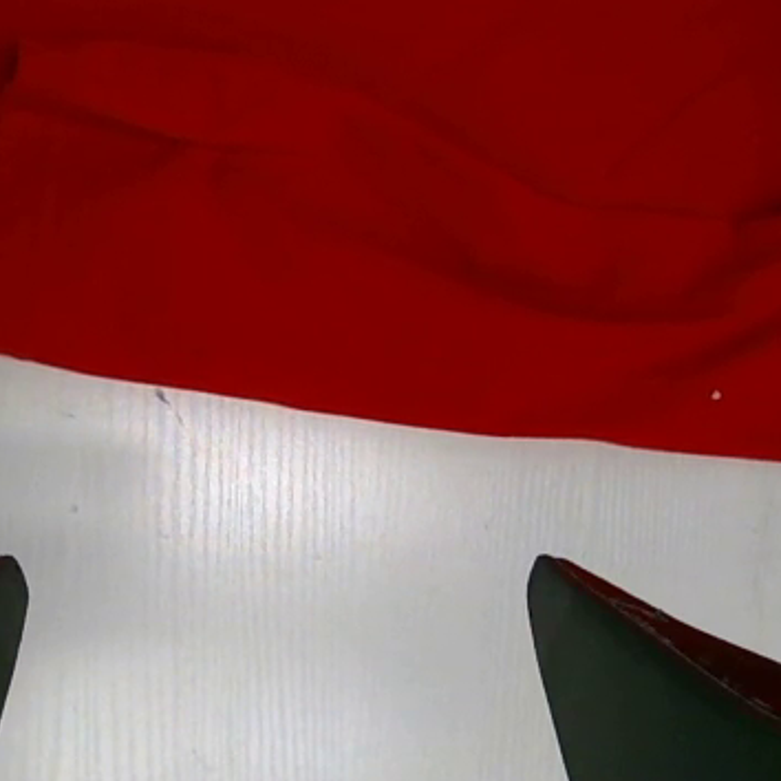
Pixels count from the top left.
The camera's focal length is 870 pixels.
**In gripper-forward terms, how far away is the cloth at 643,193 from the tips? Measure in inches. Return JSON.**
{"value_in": 10}

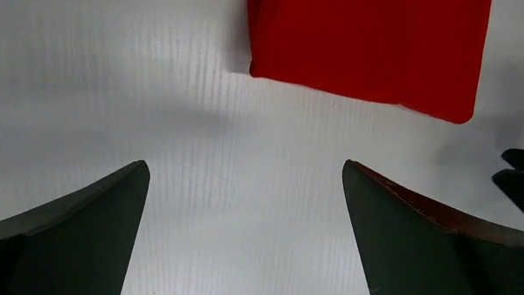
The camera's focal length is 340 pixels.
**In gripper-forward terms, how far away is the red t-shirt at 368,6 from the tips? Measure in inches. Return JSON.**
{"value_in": 4}

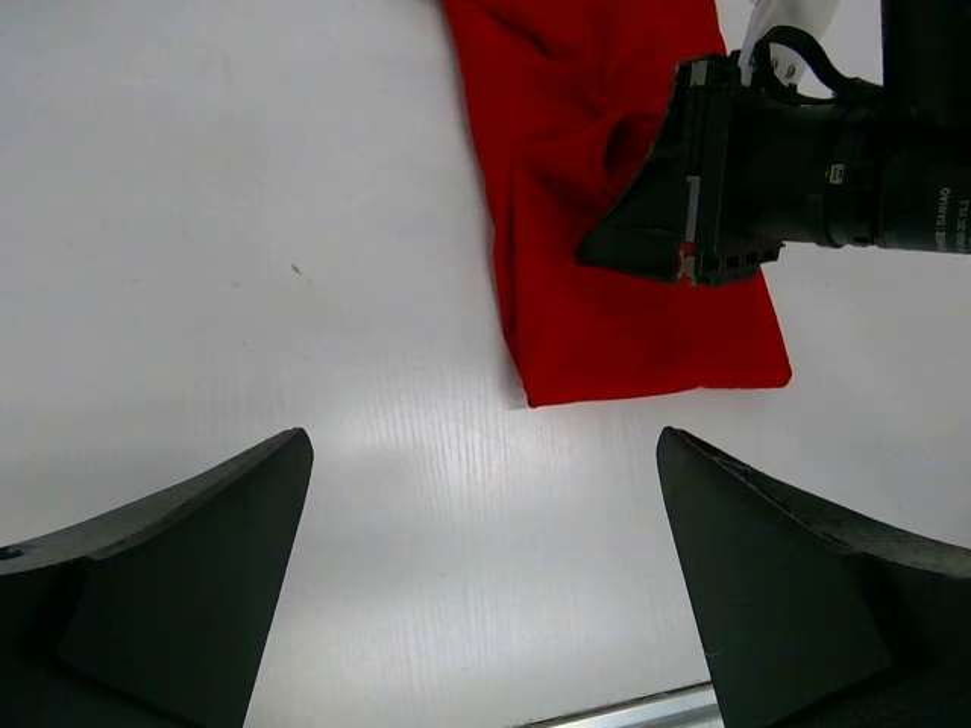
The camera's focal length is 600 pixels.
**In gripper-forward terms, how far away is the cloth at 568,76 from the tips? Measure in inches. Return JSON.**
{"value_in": 12}

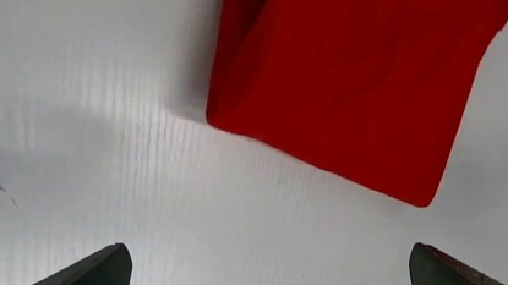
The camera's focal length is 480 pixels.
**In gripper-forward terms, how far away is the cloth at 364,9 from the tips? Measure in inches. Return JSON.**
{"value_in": 7}

